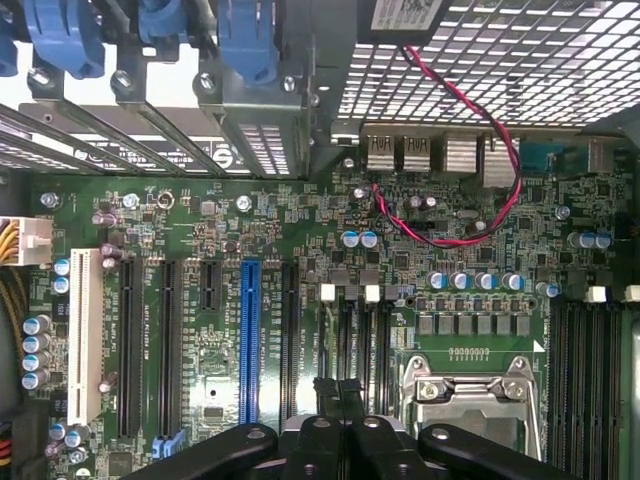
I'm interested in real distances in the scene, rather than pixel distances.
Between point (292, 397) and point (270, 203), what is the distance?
0.337ft

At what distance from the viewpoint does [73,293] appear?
19.0 centimetres

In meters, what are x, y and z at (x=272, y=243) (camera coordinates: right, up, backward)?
(-0.025, 0.001, -0.208)

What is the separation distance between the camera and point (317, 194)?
0.685 feet

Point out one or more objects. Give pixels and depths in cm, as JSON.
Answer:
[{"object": "processor socket", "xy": [470, 395], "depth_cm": 20.4}]

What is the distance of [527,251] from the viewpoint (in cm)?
21.2

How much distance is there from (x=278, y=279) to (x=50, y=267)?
0.119 metres

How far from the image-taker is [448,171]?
0.184m

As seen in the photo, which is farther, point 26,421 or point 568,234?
point 568,234

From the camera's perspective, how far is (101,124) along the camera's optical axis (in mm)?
120

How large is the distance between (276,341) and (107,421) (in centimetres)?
9.8

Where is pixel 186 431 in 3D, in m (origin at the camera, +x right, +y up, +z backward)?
(-0.070, -0.098, -0.206)

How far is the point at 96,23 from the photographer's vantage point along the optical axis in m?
0.089

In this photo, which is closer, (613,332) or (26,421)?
(26,421)

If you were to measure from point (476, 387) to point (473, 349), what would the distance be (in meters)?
0.019

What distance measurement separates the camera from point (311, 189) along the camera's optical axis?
0.684 ft

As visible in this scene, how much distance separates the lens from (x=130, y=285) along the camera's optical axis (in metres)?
0.199
